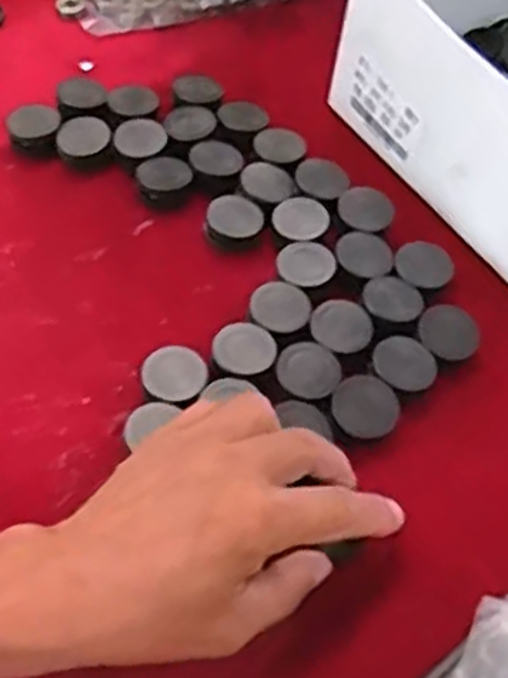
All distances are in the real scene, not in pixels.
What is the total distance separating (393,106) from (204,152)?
119mm

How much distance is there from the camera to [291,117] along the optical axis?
1.931 feet

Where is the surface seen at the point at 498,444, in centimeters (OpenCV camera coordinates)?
(12.3, 5.3, 43.8)

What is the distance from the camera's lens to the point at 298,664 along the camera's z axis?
0.366 meters

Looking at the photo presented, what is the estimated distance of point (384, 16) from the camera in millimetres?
494

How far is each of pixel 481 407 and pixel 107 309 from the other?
0.681 ft

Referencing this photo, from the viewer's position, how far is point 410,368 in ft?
1.470

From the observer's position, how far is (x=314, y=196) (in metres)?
0.511

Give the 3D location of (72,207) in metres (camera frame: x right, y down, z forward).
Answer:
(-0.111, -0.080, 0.511)

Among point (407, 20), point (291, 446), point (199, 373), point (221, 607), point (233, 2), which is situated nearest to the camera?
point (221, 607)

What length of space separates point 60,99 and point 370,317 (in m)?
0.247

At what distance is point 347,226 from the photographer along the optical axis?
498mm

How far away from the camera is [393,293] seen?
47.4cm

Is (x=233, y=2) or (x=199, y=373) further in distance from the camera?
(x=233, y=2)

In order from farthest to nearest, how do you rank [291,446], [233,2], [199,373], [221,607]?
[233,2] → [199,373] → [291,446] → [221,607]

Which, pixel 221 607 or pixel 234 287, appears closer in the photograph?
pixel 221 607

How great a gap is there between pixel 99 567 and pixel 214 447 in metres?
0.065

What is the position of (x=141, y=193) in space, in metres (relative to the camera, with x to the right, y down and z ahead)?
(-0.068, -0.089, 0.514)

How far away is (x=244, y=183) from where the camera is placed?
0.512 m

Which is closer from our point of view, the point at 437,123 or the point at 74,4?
the point at 437,123

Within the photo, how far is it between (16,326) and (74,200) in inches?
3.81

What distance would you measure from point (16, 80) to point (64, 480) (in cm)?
28.9

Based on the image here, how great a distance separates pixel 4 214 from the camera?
1.653ft
